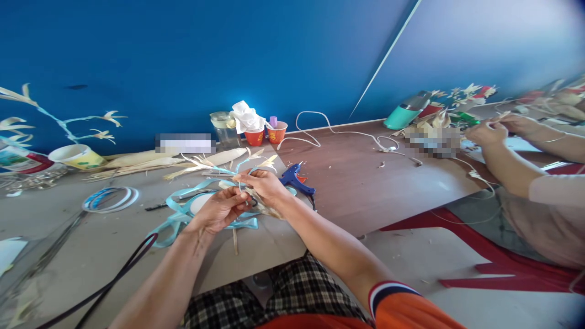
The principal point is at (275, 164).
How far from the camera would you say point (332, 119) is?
2.037 feet

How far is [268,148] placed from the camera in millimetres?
531

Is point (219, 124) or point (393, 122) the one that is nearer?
point (219, 124)

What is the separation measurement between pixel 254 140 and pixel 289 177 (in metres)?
0.225

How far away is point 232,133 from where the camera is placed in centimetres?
46.3

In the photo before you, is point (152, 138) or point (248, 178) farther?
point (152, 138)

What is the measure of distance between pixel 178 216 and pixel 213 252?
12.0cm

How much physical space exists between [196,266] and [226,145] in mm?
404

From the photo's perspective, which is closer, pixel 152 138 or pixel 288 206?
pixel 288 206

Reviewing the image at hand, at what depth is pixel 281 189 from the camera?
0.268 m

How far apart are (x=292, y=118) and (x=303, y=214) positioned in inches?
19.39

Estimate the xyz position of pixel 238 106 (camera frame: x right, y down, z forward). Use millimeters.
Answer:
(-103, -211, 400)

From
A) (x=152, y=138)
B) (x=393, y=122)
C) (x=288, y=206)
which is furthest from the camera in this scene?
(x=393, y=122)

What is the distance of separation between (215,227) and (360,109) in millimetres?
731

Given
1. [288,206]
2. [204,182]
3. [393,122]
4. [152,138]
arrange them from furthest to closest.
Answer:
[393,122] > [152,138] > [204,182] > [288,206]

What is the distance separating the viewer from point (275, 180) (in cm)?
27.8

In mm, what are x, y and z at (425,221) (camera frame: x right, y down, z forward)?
(695, 350, 678)

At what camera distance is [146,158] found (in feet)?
1.425

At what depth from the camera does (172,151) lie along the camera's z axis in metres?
0.463

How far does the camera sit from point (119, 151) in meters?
0.417

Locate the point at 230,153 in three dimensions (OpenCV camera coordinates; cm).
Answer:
(-14.4, -4.6, 45.7)

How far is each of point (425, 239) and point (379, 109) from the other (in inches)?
44.50

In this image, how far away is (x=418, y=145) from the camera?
23.21 inches
